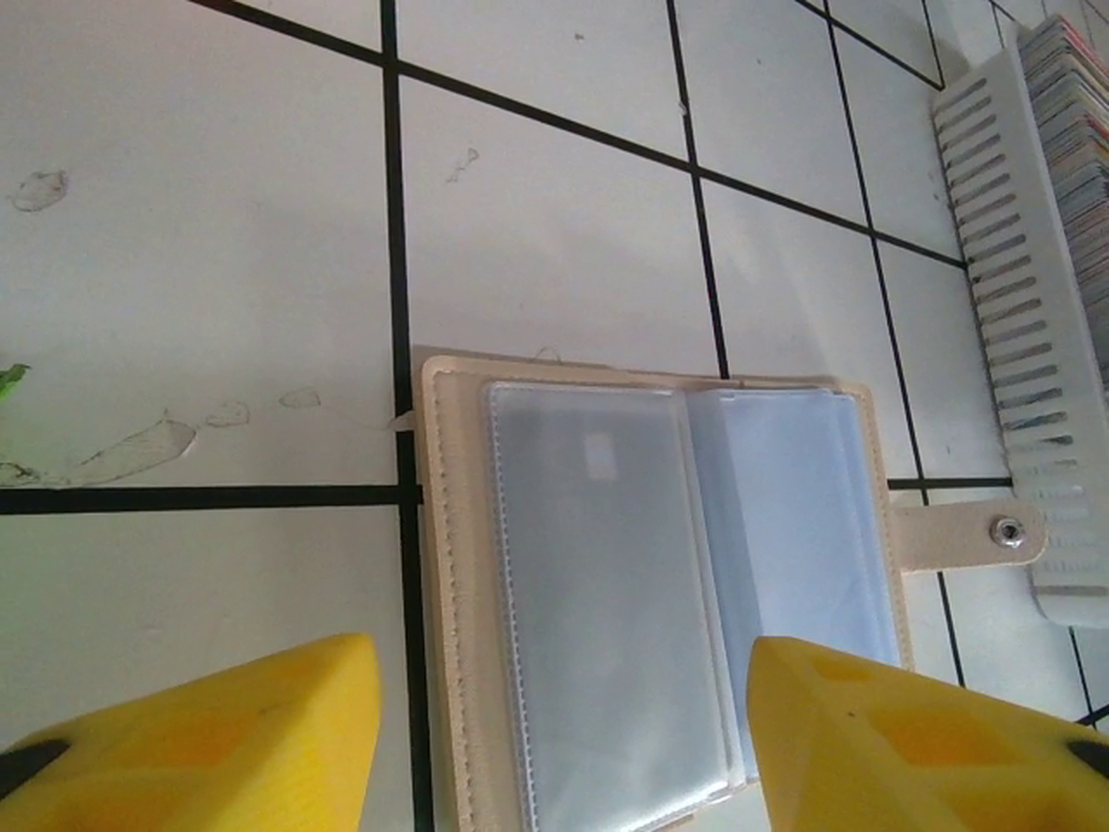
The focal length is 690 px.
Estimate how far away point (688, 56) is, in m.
0.225
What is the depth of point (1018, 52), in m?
0.292
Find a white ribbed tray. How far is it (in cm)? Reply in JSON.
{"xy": [1042, 363], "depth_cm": 27.7}
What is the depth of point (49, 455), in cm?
10.5
